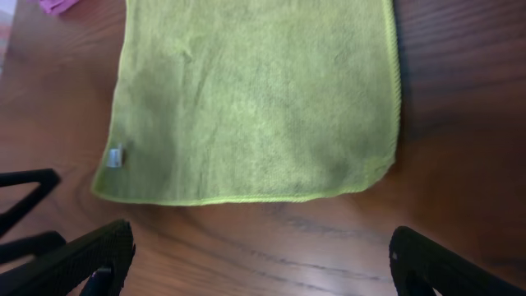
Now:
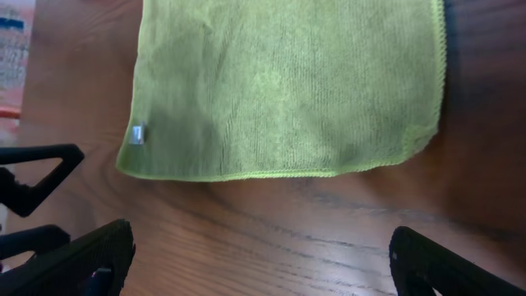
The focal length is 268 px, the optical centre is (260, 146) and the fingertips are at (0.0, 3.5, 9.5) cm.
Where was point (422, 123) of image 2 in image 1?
[381, 154]
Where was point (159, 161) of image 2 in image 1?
[137, 185]
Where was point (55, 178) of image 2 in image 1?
[31, 201]
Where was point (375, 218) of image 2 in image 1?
[344, 240]
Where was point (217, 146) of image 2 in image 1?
[195, 171]
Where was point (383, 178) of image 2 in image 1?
[348, 203]
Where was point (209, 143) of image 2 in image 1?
[187, 168]
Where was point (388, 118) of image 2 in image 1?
[353, 148]
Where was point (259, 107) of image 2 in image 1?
[236, 133]
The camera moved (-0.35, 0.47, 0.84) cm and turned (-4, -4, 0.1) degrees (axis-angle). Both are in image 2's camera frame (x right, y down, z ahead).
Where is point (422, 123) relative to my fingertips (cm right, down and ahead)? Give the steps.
Same point in image 1: (381, 154)
Lens distortion: small
Corrected for the turn = (381, 154) rotated by (4, 4, -0.1) degrees = (404, 135)
Disparity in x = 404 - 422 = -18 px
Pixels from centre = 404 - 260 = 144 px
Depth = (focal length * move right - pixels from centre * move ahead) / disparity = (268 * (-0.35) - 144 * 0.84) / (-18) = (-93.8 - 120.96) / (-18) = -214.76 / (-18) = 11.9 cm
Right of the camera = (x - centre x) * depth / focal length = (422 - 260) * 11.9 / 268 = 7.2 cm
Down from the camera = (y - centre y) * depth / focal length = (123 - 146) * 11.9 / 268 = -1.0 cm
From the fingertips = (right, down, depth) - fingertips = (7.2, -1.0, 11.9) - (0.0, 3.5, 9.5) = (7.2, -4.5, 2.4) cm
Would closing now pinch that exact spot? no
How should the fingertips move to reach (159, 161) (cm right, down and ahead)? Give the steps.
Same point in image 1: (137, 185)
Lens distortion: small
Corrected for the turn = (137, 185) rotated by (4, 4, -0.1) degrees = (160, 165)
Disparity in y = 165 - 161 = 4 px, too small to triangulate
Depth by eye ~ 26.7 cm
Right of the camera = (x - centre x) * depth / focal length = (159 - 260) * 26.7 / 268 = -10.1 cm
Down from the camera = (y - centre y) * depth / focal length = (161 - 146) * 26.7 / 268 = 1.5 cm
From the fingertips = (right, down, depth) - fingertips = (-10.1, 1.5, 26.7) - (0.0, 3.5, 9.5) = (-10.1, -2.0, 17.2) cm
Would closing now pinch that exact spot? no
